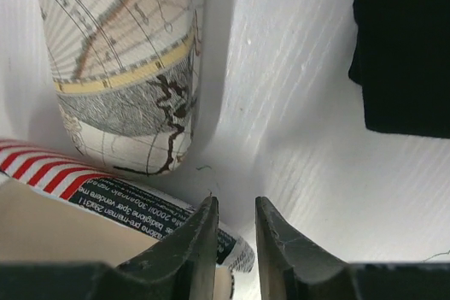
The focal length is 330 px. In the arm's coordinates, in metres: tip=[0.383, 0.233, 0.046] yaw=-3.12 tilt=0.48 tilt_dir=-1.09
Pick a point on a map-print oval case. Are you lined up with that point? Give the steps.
Map-print oval case: pixel (124, 19)
Where the gripper would land: (251, 169)
Gap right in the picture: about -0.040 m
Gap up in the picture: about 0.075 m
Picture right, in the arm's axes = (cos(yaw), sin(yaw)) = (cos(-3.12), sin(-3.12)) = (-1.000, -0.022)
Picture up, in the arm's axes = (-sin(yaw), cos(yaw)) = (0.022, -1.000)
Move = gap right * picture right + gap up * picture up = -0.040 * (-1.000, -0.022) + 0.075 * (0.022, -1.000) = (0.042, -0.074) m
Goal = tip + move = (0.383, 0.233) + (0.042, -0.074) = (0.425, 0.159) m
Distance to move = sqrt(0.042^2 + (-0.074)^2) = 0.085 m
Lined up (within 0.02 m)? 0.085 >= 0.02, so no
